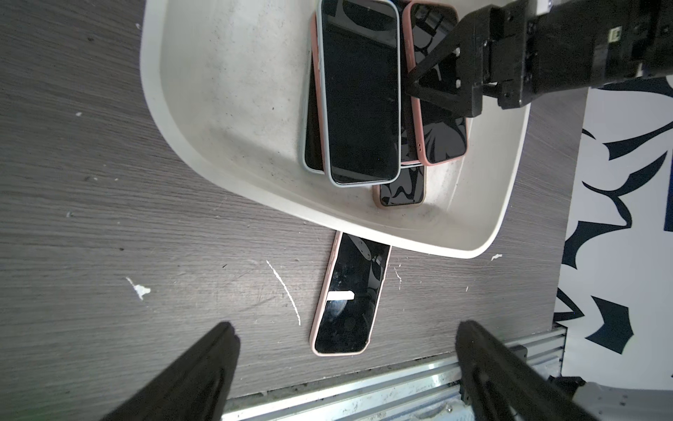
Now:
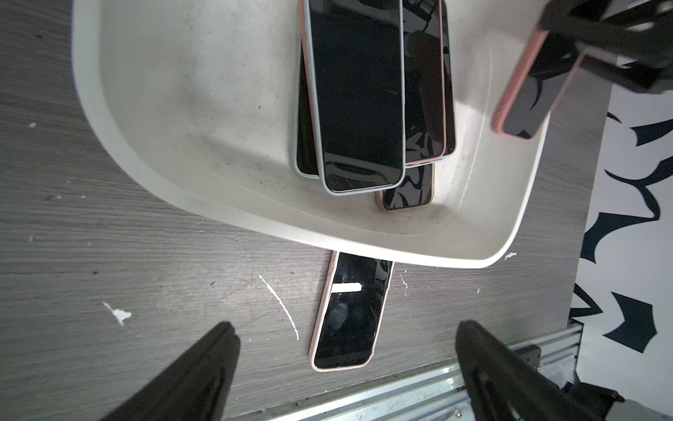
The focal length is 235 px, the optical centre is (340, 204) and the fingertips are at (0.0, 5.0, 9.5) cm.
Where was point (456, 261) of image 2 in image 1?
[446, 250]
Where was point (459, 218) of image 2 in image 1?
[448, 216]
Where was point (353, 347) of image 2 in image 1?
[350, 334]
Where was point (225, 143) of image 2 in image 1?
[242, 138]
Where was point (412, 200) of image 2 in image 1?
[406, 200]
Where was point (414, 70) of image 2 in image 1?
[408, 84]
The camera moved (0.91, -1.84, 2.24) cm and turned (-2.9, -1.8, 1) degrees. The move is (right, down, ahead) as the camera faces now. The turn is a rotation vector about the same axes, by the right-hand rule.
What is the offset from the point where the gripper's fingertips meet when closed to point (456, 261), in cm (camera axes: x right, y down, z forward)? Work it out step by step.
Same point in image 1: (446, 250)
Lens distortion: small
With the camera's turn undone = (446, 250) rotated by (2.9, 1.8, -1) degrees = (455, 236)
Disparity in y = 236 − 261 = -25 px
Pixels from centre = 236 − 204 = 32 px
Depth = (focal length × move down − pixels from centre × move ahead) ÷ disparity = (235 × (-1.84) − 32 × 2.24) ÷ (-25) = (-432.4 − 71.68) ÷ (-25) = -504.08 ÷ (-25) = 20.2 cm
Right of the camera ≈ 10.0 cm
Down from the camera ≈ 4.6 cm
Offset = (right, down, depth) − fingertips = (10.0, 4.6, 20.2) − (0.0, 5.0, 9.5) = (10.0, -0.4, 10.7) cm
Would the fingertips close on that exact spot? no
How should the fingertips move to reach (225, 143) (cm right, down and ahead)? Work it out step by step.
Same point in image 1: (242, 138)
Lens distortion: small
With the camera's turn undone = (242, 138) rotated by (2.9, 1.8, -1) degrees = (248, 128)
Disparity in x = 248 − 225 = 23 px
Pixels from centre = 248 − 340 = -92 px
Depth = (focal length × move right − pixels from centre × move ahead) ÷ disparity = (235 × 0.91 − (-92) × 2.24) ÷ 23 = (213.85 − (-206.08)) ÷ 23 = 419.93 ÷ 23 = 18.3 cm
Right of the camera ≈ -8.9 cm
Down from the camera ≈ -4.4 cm
Offset = (right, down, depth) − fingertips = (-8.9, -4.4, 18.3) − (0.0, 5.0, 9.5) = (-8.9, -9.4, 8.8) cm
Would the fingertips close on that exact spot? no
